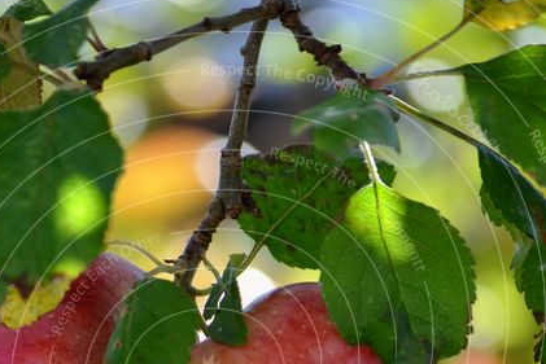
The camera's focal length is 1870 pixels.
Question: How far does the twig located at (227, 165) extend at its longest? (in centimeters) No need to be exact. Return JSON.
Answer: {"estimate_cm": 8}

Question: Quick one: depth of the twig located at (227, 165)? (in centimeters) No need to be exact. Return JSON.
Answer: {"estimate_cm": 55}

